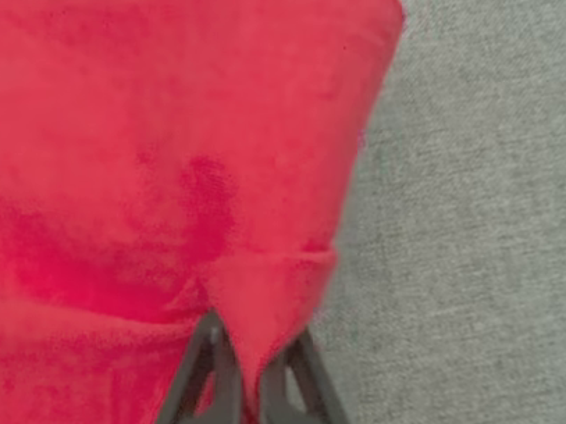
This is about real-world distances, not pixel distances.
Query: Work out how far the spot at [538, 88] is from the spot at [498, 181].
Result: 2.8 centimetres
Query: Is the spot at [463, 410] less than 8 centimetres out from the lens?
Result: No
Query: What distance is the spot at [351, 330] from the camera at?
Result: 14.8 centimetres
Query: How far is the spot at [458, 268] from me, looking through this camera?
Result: 15.3 centimetres
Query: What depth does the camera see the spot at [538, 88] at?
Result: 17.4 centimetres
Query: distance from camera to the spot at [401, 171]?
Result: 16.4 centimetres
